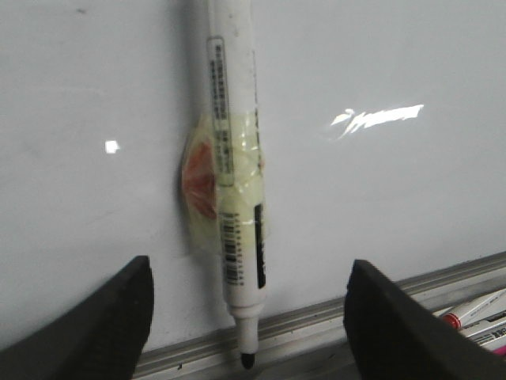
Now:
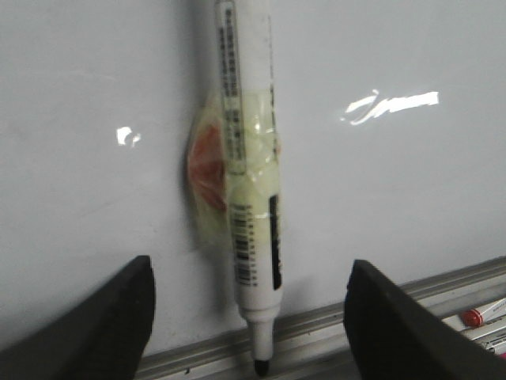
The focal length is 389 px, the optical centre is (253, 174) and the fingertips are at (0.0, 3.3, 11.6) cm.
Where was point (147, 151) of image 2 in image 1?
[145, 166]
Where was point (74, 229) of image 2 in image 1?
[78, 235]
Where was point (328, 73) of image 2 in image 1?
[308, 93]
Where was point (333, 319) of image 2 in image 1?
[313, 318]
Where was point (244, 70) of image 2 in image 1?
[232, 96]
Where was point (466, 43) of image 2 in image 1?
[438, 61]
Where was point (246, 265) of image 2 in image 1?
[234, 267]
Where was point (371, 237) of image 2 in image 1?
[349, 242]
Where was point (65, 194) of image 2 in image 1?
[71, 204]
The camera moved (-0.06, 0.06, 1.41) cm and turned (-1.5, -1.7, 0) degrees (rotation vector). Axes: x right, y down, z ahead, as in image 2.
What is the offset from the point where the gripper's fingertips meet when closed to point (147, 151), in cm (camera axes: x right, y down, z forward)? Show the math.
Match in image 1: (145, 166)
Lens distortion: small
Without the rotation = (145, 166) rotated by (1.5, 1.7, 0) degrees = (157, 156)
Shift in x = 157 − 147 = 10 px
Pixels from centre = 157 − 253 = -96 px
Depth = (focal length × move right − pixels from centre × move ahead) / shift = (389 × (-0.06) − (-96) × 1.41) / 10 = (-23.34 − (-135.36)) / 10 = 112.02 / 10 = 11.2 cm
Right of the camera = (x − centre x) × depth / focal length = (147 − 253) × 11.2 / 389 = -3.1 cm
Down from the camera = (y − centre y) × depth / focal length = (151 − 174) × 11.2 / 389 = -0.7 cm
From the fingertips = (right, down, depth) − fingertips = (-3.1, -0.7, 11.2) − (0.0, 3.3, 11.6) = (-3.1, -4.0, -0.4) cm
Would the fingertips close on that exact spot? no
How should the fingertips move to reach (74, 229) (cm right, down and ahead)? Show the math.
Match in image 1: (78, 235)
Lens distortion: small
Without the rotation = (78, 235) rotated by (1.5, 1.7, 0) degrees = (92, 224)
Shift in x = 92 − 74 = 18 px
Pixels from centre = 92 − 253 = -161 px
Depth = (focal length × move right − pixels from centre × move ahead) / shift = (389 × (-0.06) − (-161) × 1.41) / 18 = (-23.34 − (-227.01)) / 18 = 203.67 / 18 = 11.3 cm
Right of the camera = (x − centre x) × depth / focal length = (74 − 253) × 11.3 / 389 = -5.2 cm
Down from the camera = (y − centre y) × depth / focal length = (229 − 174) × 11.3 / 389 = 1.6 cm
From the fingertips = (right, down, depth) − fingertips = (-5.2, 1.6, 11.3) − (0.0, 3.3, 11.6) = (-5.2, -1.7, -0.3) cm
Would the fingertips close on that exact spot? no
